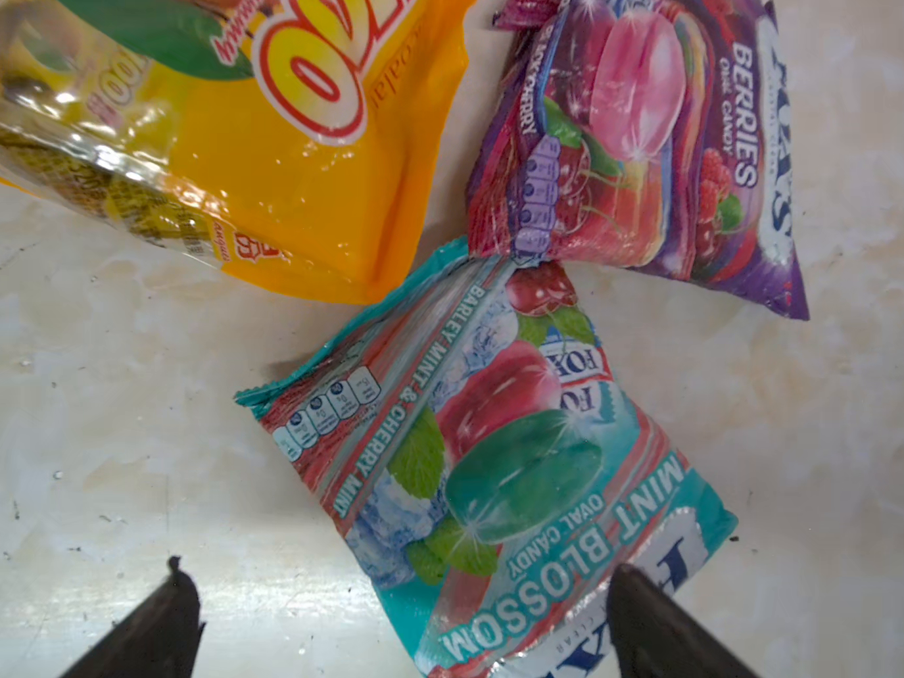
Operator: Considering only the image's vertical axis, to reach the teal mint packet near (505, 498), which way does the yellow packet near (198, 121) need to move?
Robot: Down.
Operator: Which sideways move, left or right, gets the gripper away from the yellow packet near (198, 121)?
Robot: Right.
Operator: If the robot picked up the yellow packet near (198, 121), which horizontal direction would it need to carry it to reach the teal mint packet near (505, 498)?
Robot: Right.
